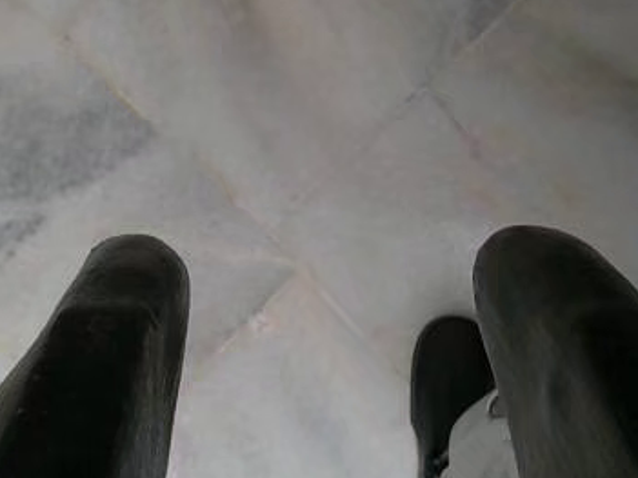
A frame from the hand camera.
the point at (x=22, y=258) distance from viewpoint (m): 0.69
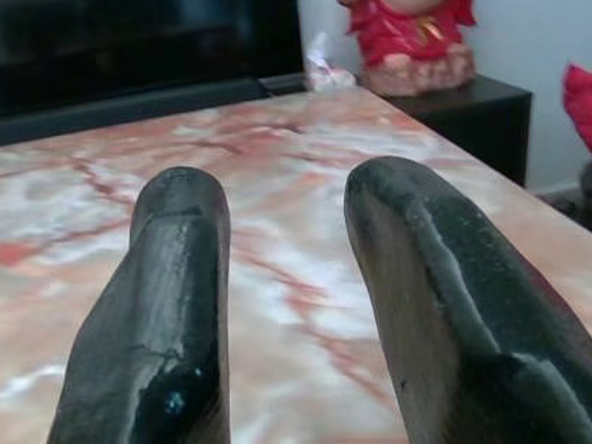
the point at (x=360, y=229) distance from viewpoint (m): 0.10
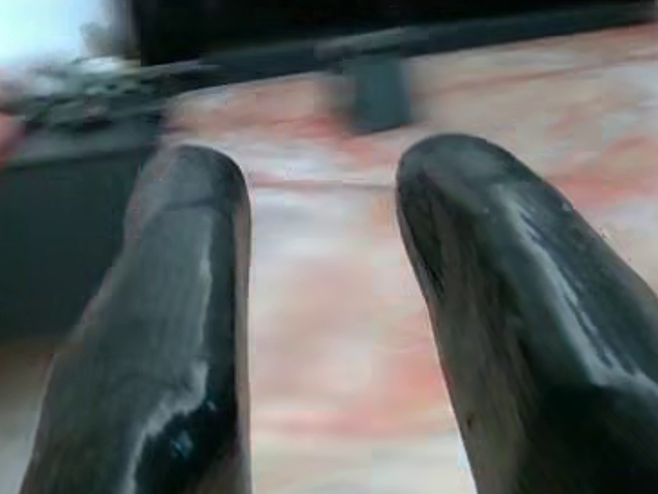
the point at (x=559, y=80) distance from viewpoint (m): 0.82
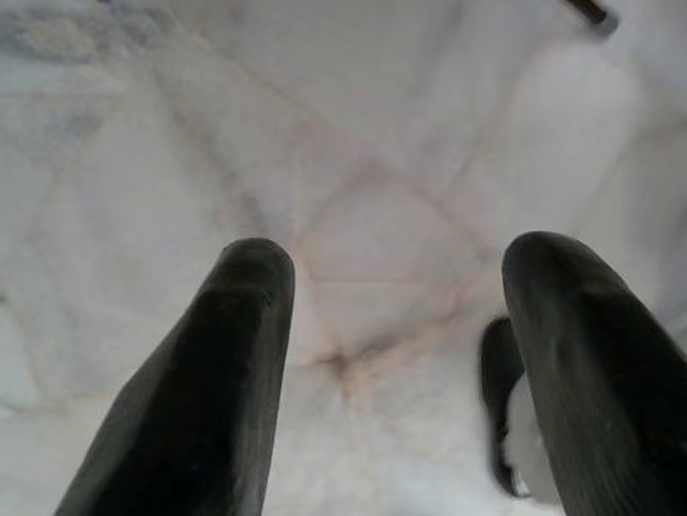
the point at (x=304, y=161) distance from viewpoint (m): 0.66
